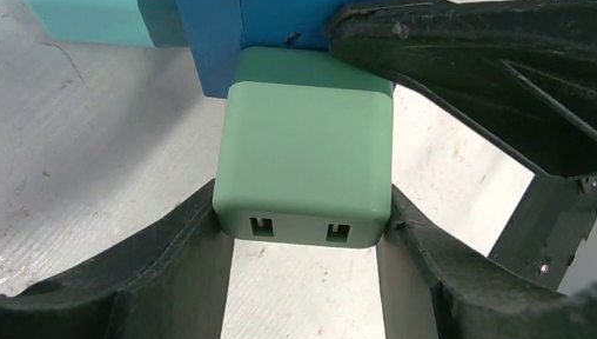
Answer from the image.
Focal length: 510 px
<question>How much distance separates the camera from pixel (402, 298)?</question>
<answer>9.2 cm</answer>
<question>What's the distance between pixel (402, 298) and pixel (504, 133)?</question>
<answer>6.5 cm</answer>
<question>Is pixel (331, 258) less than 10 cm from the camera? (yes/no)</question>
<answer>No</answer>
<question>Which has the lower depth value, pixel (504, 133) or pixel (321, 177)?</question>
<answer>Pixel (321, 177)</answer>
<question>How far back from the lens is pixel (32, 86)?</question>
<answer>16.6 cm</answer>
